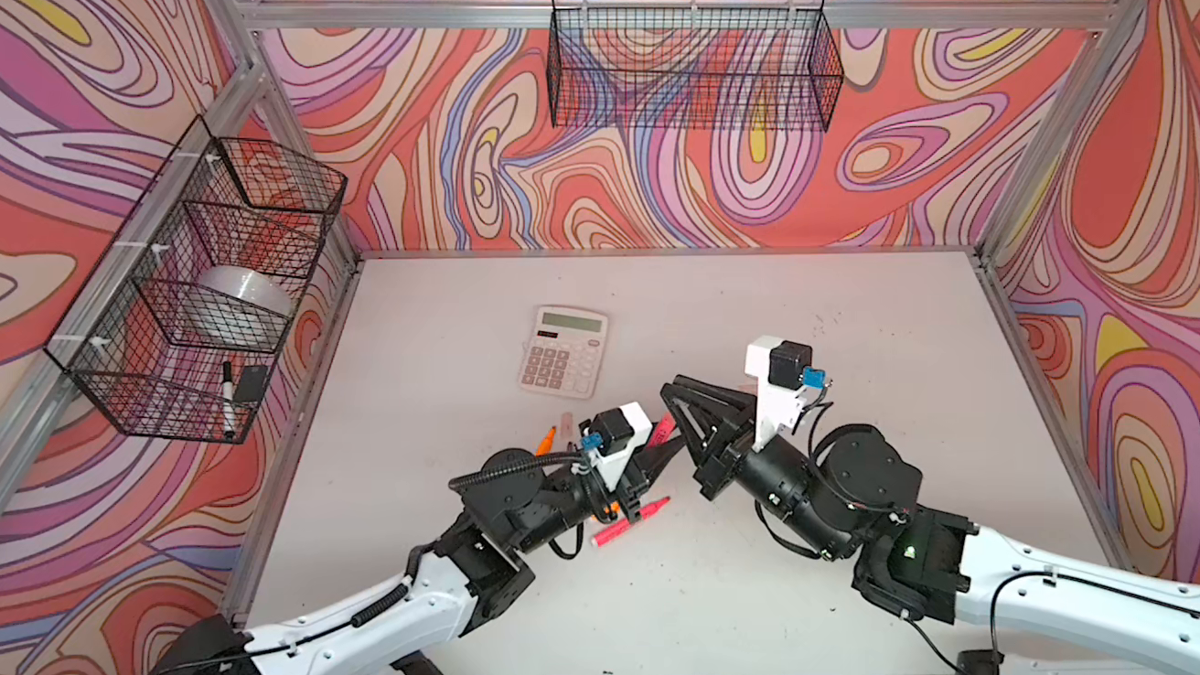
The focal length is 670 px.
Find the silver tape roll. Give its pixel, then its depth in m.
(273, 292), 0.747 m
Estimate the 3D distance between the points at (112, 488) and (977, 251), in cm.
137.0
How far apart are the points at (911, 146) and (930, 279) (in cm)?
25.4
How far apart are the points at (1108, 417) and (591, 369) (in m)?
0.758
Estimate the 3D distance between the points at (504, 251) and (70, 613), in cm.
79.4
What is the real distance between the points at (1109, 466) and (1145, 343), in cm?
19.6
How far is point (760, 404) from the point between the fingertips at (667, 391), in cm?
11.3
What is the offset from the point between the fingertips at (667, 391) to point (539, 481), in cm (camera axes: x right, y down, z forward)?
-11.3, 7.2, -5.9
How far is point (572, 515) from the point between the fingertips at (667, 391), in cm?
15.1
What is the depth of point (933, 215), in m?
1.245
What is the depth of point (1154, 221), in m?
0.879
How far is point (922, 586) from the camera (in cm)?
51.1
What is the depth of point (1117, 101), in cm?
97.4
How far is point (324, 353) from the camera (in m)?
1.142
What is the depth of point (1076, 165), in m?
1.057
